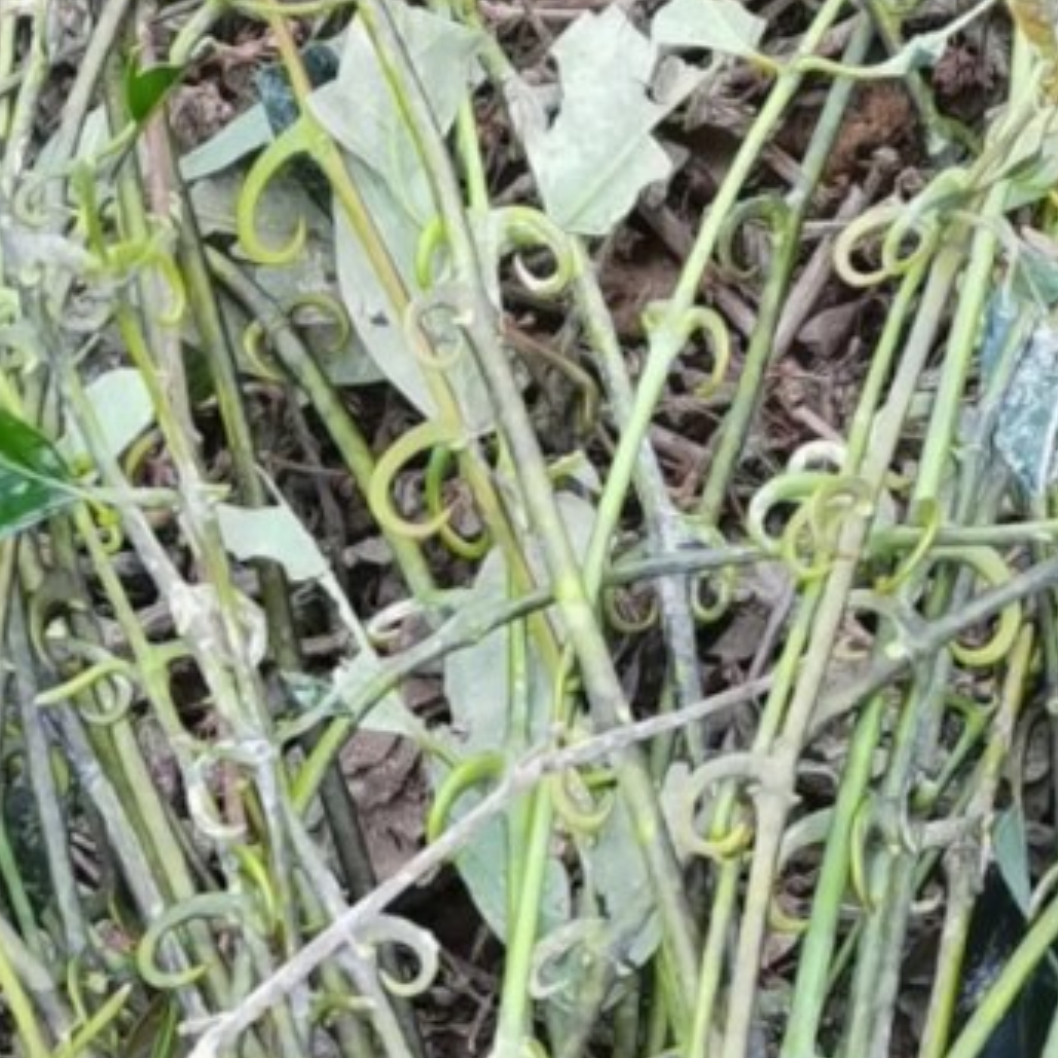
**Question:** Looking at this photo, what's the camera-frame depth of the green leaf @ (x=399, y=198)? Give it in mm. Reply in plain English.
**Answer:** The distance from the camera to the green leaf @ (x=399, y=198) is 927 millimetres.

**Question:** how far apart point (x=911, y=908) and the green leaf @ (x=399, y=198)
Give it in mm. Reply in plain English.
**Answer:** In the real scene, point (x=911, y=908) and the green leaf @ (x=399, y=198) are separated by 177 millimetres, point to point.

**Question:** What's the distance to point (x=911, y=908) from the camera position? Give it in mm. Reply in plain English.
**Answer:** The distance between the lens and point (x=911, y=908) is 898 millimetres.

